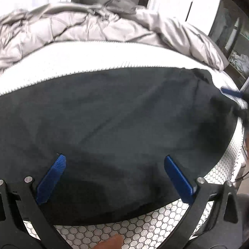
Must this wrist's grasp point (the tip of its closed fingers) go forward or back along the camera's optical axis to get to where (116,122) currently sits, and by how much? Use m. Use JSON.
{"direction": "forward", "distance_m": 0.033}

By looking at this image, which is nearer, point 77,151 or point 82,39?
point 77,151

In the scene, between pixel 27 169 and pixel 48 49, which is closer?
pixel 27 169

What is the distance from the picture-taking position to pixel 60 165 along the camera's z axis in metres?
0.096

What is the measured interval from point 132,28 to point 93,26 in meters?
0.181

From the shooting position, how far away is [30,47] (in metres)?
0.291

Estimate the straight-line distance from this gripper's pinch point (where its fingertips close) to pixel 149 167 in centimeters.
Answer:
4.9

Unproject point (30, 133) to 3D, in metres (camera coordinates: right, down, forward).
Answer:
(-0.135, 0.014, 0.131)

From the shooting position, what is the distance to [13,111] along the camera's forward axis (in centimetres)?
13.9

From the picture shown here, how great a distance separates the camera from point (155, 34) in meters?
0.453

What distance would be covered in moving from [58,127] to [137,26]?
55.6cm

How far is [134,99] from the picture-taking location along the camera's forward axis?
18.9 cm

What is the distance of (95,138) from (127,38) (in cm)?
52.4

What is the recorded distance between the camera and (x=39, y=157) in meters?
0.119

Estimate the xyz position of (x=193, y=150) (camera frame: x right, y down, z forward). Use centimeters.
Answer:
(10.5, 3.9, 15.3)

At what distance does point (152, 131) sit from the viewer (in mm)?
164

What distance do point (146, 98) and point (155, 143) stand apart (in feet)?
0.265

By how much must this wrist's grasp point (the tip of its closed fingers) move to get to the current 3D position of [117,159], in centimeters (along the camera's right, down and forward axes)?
(0.4, 1.1, 0.6)

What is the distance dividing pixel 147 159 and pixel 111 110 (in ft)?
0.280

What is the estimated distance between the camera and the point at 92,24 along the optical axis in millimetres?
374

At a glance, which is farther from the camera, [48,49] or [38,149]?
[48,49]

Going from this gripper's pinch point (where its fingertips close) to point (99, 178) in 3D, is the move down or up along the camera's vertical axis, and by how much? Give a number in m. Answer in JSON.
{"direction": "down", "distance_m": 0.031}

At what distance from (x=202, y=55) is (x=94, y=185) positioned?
2.210ft

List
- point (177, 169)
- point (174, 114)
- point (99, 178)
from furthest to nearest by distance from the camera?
point (174, 114)
point (99, 178)
point (177, 169)

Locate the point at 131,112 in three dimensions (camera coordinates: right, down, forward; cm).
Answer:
(1.1, -1.8, 17.6)

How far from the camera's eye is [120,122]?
0.165m

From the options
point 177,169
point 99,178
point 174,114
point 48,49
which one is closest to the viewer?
point 177,169
